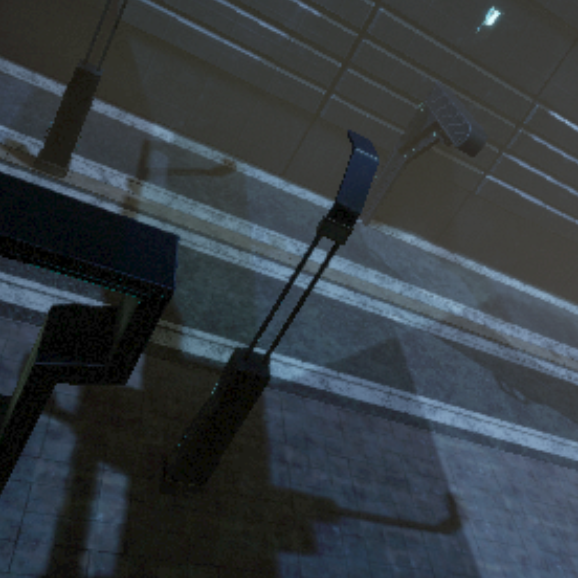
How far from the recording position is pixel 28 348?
11191mm

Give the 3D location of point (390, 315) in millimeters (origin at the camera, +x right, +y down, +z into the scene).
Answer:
(2774, 685, 17433)

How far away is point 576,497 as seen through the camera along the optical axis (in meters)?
14.7

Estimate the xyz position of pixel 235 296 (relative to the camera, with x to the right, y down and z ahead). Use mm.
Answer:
(-1010, 144, 14864)

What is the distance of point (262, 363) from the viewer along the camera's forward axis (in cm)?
915

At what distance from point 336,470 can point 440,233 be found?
13.1 meters

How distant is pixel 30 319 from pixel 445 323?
11.0 m

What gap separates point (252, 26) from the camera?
18277 millimetres

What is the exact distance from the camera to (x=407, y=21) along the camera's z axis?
61.6 ft

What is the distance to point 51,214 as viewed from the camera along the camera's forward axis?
24.3 ft

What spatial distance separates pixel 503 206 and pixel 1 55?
50.8 ft

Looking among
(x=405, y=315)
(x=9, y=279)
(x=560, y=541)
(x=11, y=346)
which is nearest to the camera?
(x=11, y=346)

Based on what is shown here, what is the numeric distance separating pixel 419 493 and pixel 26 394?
7454 millimetres

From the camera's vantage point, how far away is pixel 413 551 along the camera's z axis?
11.3 m

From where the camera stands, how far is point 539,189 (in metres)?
21.9

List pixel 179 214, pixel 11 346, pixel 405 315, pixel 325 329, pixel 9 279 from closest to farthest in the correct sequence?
pixel 11 346 → pixel 9 279 → pixel 325 329 → pixel 179 214 → pixel 405 315

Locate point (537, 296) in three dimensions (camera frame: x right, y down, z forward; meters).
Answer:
(9.41, 0.29, 23.99)

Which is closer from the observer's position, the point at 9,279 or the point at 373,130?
the point at 9,279

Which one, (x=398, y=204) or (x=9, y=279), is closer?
(x=9, y=279)

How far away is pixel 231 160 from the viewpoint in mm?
20419

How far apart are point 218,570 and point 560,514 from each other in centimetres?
816

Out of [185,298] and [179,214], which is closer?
[185,298]

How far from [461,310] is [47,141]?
39.0 feet
